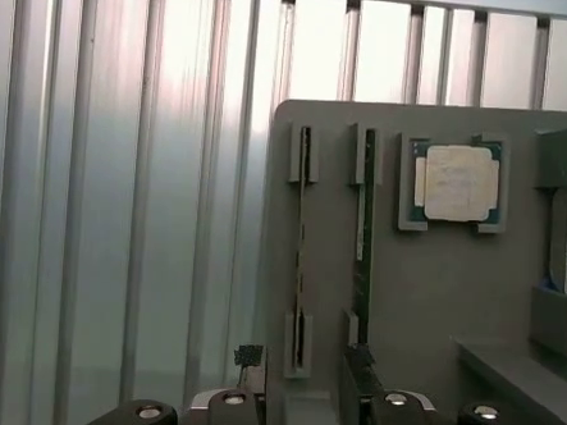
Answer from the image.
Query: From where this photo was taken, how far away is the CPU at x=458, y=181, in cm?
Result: Approximately 29.2 cm
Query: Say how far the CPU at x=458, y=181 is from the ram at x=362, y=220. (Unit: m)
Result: Approximately 0.060 m
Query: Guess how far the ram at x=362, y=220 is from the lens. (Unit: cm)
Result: Approximately 29.2 cm
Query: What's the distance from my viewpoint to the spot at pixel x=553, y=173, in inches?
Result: Approximately 11.5 in
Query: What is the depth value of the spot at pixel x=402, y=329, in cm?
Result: Approximately 30.5 cm
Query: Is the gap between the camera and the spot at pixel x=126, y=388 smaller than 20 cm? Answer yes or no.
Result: No
